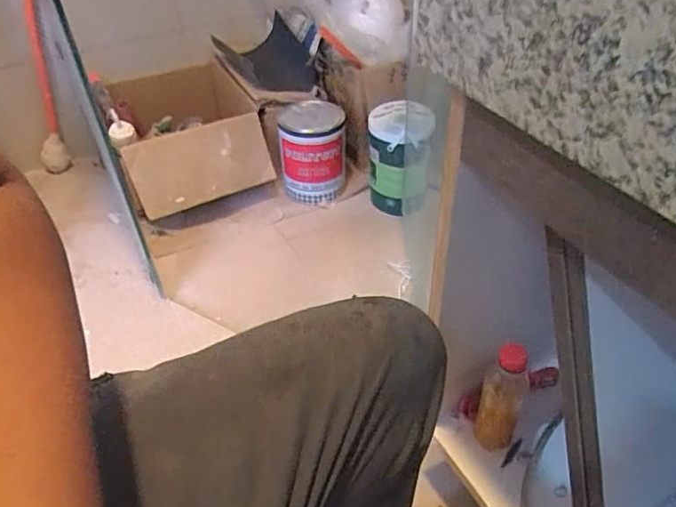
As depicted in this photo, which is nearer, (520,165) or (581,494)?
(520,165)

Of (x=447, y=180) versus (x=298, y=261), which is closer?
(x=447, y=180)

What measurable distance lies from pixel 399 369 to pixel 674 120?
24.9 cm

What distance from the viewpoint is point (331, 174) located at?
1361 mm

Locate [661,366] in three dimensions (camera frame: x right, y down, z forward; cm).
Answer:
(32.2, 11.3, 53.7)

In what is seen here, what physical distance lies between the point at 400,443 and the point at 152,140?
1.030 m

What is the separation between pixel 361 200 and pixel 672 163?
3.737 feet

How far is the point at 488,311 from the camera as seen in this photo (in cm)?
73.9

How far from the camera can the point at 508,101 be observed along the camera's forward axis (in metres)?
0.346

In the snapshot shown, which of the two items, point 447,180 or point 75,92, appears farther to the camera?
point 75,92

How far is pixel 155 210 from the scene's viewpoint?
1273 mm

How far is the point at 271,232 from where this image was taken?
131.4 cm

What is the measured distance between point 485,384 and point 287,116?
0.917m

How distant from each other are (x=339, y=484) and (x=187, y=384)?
13.4cm

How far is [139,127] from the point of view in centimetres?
131.7

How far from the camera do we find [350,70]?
134.7 cm

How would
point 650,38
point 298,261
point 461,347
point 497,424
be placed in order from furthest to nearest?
point 298,261 → point 461,347 → point 497,424 → point 650,38

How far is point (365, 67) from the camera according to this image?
4.369 ft

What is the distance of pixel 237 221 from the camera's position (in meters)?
1.335

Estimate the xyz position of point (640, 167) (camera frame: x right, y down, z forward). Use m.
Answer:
(0.151, -0.042, 0.277)

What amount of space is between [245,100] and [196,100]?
14.8 cm

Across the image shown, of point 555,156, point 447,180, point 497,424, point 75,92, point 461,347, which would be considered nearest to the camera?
point 555,156

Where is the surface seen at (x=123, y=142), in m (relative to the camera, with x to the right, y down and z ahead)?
(-0.485, -0.245, 1.282)
